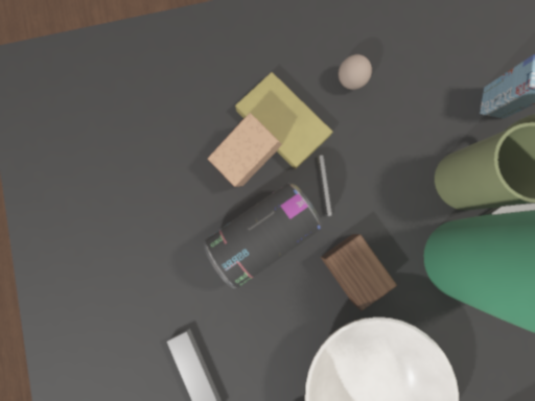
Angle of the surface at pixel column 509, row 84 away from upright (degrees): 0 degrees
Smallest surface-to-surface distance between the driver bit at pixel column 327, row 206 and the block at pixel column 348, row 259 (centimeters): 3.4 cm
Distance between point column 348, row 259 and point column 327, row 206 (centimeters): 7.0 cm
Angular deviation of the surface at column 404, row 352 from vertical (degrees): 51 degrees
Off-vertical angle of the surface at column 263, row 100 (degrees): 90 degrees
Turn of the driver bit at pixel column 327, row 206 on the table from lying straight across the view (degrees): 83 degrees
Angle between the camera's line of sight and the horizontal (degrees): 84 degrees
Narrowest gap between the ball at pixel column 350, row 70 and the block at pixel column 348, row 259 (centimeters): 18.3 cm
